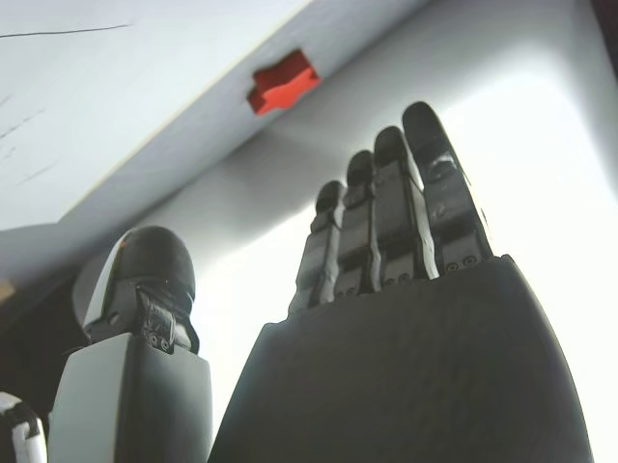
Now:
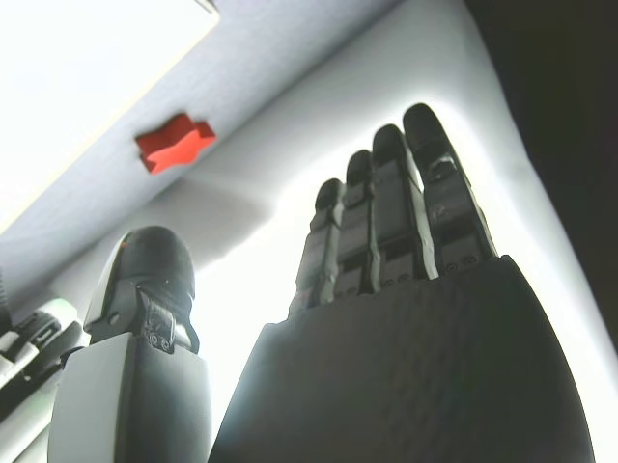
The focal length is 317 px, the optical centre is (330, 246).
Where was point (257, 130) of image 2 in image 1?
[345, 80]
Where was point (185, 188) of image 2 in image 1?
[266, 141]
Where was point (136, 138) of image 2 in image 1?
[255, 74]
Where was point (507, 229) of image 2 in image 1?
[596, 186]
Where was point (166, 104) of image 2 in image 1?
[293, 37]
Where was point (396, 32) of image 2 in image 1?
out of view
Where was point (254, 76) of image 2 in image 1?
[366, 16]
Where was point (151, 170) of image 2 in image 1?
[257, 111]
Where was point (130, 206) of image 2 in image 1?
[215, 156]
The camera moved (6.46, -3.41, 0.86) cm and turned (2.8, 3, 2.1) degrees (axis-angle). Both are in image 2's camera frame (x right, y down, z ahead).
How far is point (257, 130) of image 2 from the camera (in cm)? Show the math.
In image 1: (345, 80)
Lens distortion: small
Corrected for the turn = (345, 80) rotated by (-2.8, -3, -2.1) degrees = (323, 99)
Parallax in x = 323 − 257 = 66 px
Pixels from centre = 323 − 330 = -7 px
Depth = (focal length × move right − pixels from centre × move ahead) ÷ parallax = (317 × 6.46 − (-7) × 0.86) ÷ 66 = (2047.82 − (-6.02)) ÷ 66 = 2053.84 ÷ 66 = 31.1 cm
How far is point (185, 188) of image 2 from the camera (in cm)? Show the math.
In image 1: (266, 141)
Lens distortion: small
Corrected for the turn = (266, 141) rotated by (-2.8, -3, -2.1) degrees = (246, 159)
Parallax in x = 246 − 185 = 61 px
Pixels from centre = 246 − 330 = -84 px
Depth = (focal length × move right − pixels from centre × move ahead) ÷ parallax = (317 × 6.46 − (-84) × 0.86) ÷ 61 = (2047.82 − (-72.24)) ÷ 61 = 2120.06 ÷ 61 = 34.8 cm
